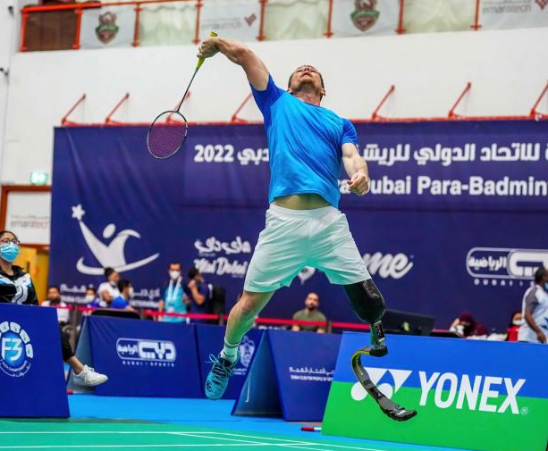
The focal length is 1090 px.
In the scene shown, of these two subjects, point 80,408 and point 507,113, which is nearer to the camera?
point 80,408

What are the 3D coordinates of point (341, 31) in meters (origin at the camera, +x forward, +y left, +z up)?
(21.12, -1.30, 3.77)

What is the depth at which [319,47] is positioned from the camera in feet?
70.0

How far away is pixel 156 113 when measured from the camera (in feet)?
75.6

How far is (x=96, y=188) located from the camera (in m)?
22.4

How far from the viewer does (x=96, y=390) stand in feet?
44.0

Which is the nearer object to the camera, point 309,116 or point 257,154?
point 309,116

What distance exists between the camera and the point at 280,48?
21.6 metres

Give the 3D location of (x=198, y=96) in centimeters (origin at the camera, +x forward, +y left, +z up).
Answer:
(2268, 158, 270)

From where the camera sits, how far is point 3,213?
24.7m

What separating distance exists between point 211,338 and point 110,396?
183cm

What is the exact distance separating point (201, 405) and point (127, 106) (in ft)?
39.3

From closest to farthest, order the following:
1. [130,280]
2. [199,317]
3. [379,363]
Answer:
[379,363] → [199,317] → [130,280]

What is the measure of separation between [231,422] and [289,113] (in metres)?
4.35

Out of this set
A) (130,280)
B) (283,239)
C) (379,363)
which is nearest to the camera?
(283,239)

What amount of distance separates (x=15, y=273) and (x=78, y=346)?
3.54 meters

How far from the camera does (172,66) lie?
2297 centimetres

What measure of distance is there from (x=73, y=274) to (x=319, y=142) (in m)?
16.1

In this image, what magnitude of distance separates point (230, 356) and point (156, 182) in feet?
47.5

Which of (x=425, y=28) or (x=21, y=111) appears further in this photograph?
(x=21, y=111)

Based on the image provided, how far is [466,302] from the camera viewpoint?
62.0 feet

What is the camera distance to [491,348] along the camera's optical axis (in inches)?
357

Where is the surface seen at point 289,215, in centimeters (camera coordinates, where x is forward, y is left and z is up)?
(705, -10, 6)
